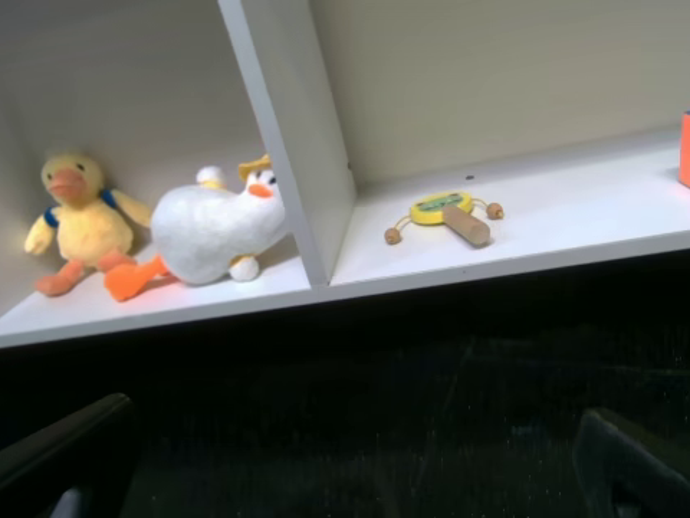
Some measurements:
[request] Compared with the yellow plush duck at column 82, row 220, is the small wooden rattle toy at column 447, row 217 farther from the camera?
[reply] No.
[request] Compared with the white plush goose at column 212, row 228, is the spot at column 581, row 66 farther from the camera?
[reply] Yes.
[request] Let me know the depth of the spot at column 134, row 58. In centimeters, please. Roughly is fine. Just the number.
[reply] 43
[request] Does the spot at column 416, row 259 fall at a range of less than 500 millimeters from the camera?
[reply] Yes.
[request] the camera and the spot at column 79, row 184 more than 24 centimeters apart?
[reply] Yes.
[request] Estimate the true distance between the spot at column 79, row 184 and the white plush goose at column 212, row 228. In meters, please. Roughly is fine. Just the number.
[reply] 0.18
